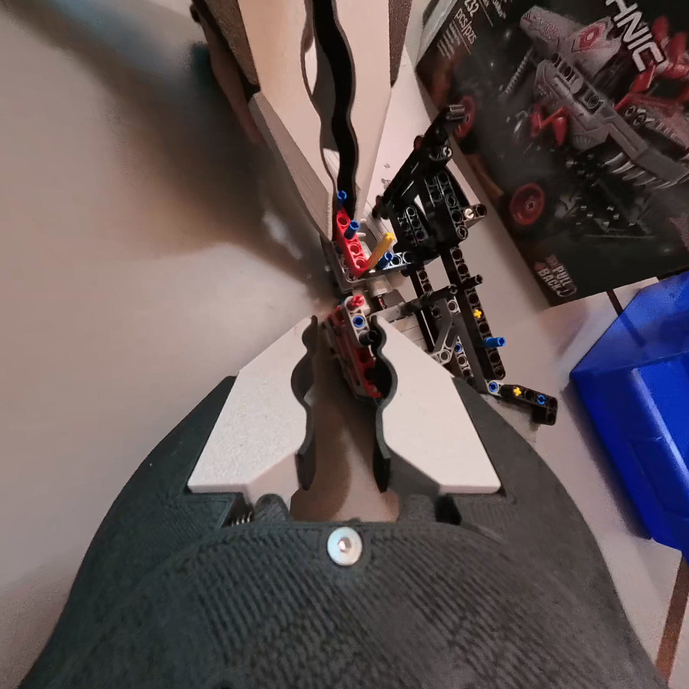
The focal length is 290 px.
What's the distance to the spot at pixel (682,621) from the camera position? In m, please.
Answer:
0.277
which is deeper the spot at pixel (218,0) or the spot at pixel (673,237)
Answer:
spot at pixel (673,237)
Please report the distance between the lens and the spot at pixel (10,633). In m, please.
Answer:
0.096
